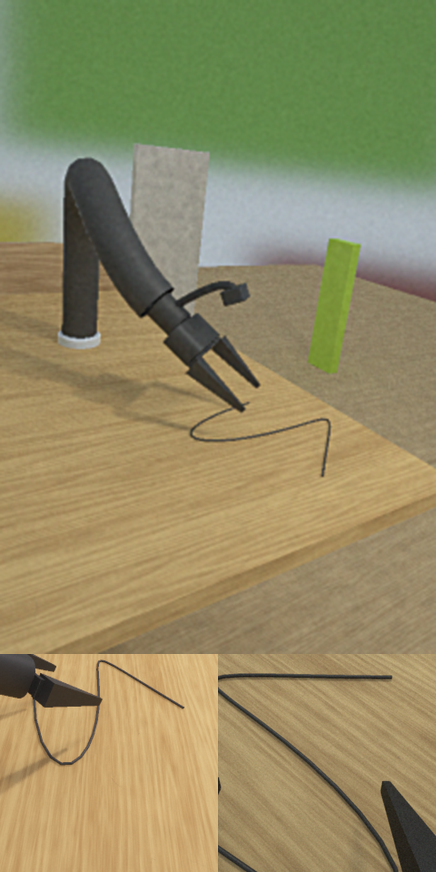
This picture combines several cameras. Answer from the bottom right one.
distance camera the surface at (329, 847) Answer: Estimated at 19.7 centimeters.
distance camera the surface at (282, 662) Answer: Estimated at 25.5 centimeters.
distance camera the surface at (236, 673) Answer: Estimated at 24.3 centimeters.
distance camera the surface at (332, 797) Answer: Estimated at 21.0 centimeters.
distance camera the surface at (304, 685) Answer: Estimated at 24.7 centimeters.
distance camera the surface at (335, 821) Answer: Estimated at 20.4 centimeters.
